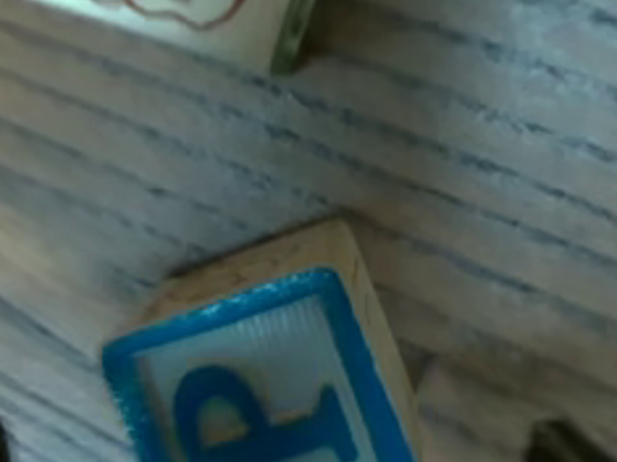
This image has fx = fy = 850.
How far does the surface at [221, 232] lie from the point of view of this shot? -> 124 millimetres.
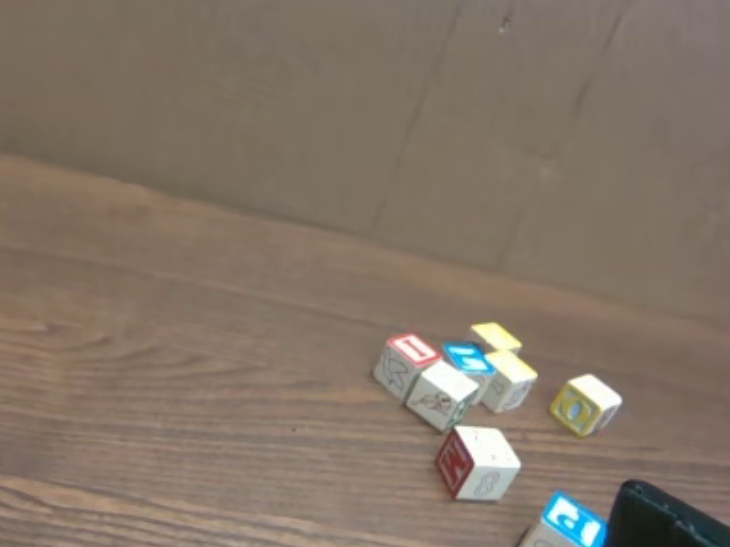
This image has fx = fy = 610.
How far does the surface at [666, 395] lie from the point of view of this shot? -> 559 millimetres.
